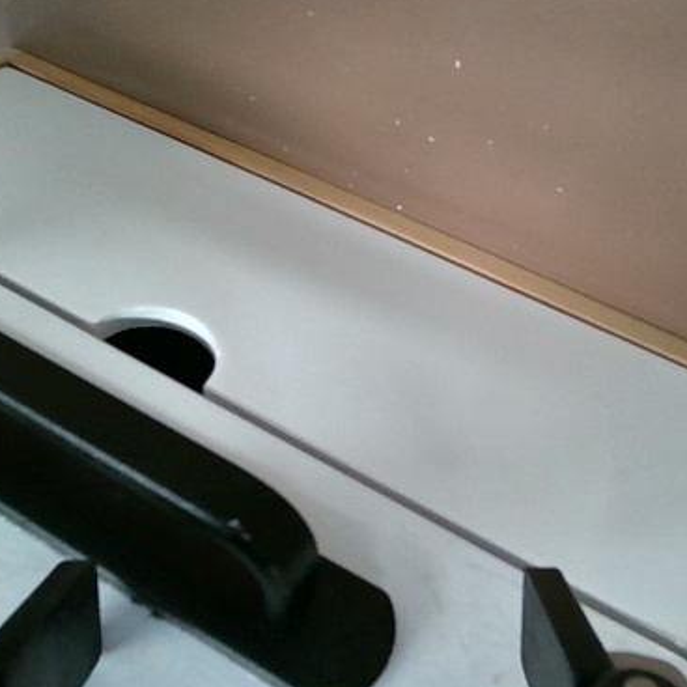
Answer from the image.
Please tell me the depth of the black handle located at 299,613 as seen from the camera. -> Around 5.8 in.
